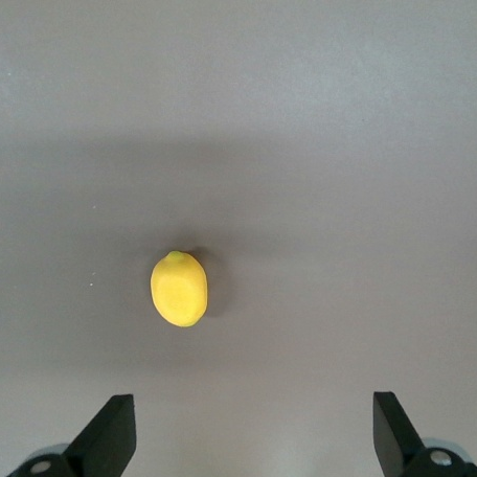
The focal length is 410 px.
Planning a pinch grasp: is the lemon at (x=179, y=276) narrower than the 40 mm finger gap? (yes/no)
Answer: No
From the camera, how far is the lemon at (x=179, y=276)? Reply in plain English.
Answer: The lemon at (x=179, y=276) has a depth from the camera of 44.5 cm.
